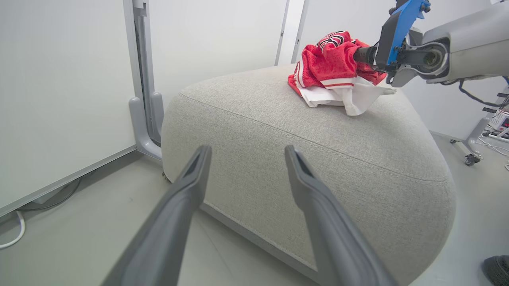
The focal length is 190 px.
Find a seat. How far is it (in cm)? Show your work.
Position in the image: (278, 151)
Edge pixels: (162, 132), (455, 204)
Size in pixels = sqrt((455 - 162)^2 + (204 - 132)^2) = 302 px
Physical size: about 51.6 cm
Depth = focal length * physical size / size in pixels = 190 * 51.6 / 302 = 32.5 cm
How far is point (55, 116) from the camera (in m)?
0.421
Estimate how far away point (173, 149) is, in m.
0.425
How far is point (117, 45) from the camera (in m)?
0.493
